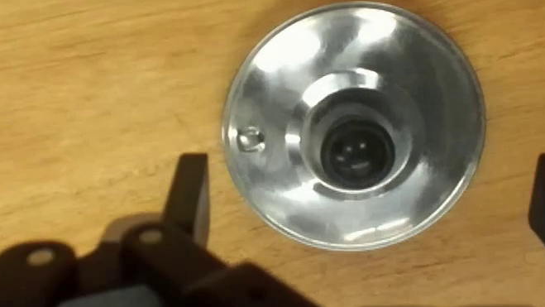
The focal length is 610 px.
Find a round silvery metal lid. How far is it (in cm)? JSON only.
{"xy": [354, 128], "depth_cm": 20.6}
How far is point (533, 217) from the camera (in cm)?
16.3
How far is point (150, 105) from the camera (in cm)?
23.0
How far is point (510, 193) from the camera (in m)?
0.237
